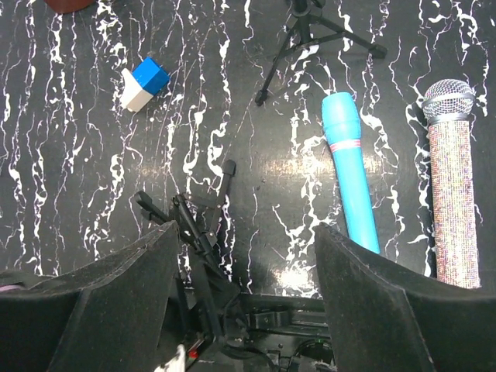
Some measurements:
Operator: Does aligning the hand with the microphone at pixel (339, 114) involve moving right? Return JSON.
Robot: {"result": true}
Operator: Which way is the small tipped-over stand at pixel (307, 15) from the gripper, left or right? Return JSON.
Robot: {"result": "right"}
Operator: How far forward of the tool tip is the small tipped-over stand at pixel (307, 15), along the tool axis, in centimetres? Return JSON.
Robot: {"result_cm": 28.9}
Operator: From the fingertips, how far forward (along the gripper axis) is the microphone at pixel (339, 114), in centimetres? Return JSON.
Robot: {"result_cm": 22.5}
